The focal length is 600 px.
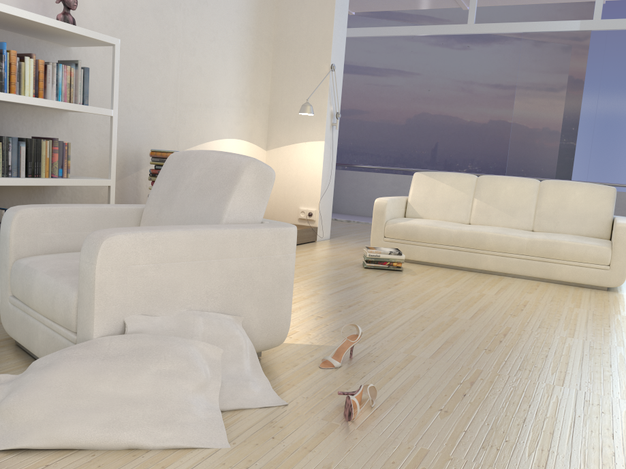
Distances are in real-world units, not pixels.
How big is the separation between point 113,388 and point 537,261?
13.7 feet

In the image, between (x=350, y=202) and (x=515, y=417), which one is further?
(x=350, y=202)

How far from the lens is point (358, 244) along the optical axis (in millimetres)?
6628

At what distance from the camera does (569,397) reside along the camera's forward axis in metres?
2.38

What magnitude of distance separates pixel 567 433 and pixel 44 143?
3179 millimetres

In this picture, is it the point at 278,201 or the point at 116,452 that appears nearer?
the point at 116,452

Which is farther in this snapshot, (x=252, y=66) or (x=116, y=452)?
(x=252, y=66)

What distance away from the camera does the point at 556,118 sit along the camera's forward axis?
7886 mm

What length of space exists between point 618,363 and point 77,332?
2.44 metres

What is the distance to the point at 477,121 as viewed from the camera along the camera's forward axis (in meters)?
13.8

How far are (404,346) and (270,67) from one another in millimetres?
4534

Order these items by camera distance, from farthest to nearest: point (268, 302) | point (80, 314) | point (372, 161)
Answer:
point (372, 161) → point (268, 302) → point (80, 314)

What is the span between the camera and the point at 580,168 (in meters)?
7.81

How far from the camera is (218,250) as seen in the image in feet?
7.15

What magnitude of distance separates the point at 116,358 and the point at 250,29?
5.05 meters

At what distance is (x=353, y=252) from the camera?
5964 mm

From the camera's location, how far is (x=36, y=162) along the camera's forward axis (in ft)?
11.8

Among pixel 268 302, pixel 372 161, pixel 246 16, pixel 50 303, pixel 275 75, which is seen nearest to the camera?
pixel 50 303

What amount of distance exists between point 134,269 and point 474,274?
3.81m

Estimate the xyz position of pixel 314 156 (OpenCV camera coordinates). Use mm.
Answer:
(14, -838, 6537)

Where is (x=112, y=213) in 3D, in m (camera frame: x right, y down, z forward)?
(-0.90, -0.10, 2.70)

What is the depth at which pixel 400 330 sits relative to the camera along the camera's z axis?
3187 millimetres

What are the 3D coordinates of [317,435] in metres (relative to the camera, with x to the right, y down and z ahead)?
(0.01, 0.62, 1.87)
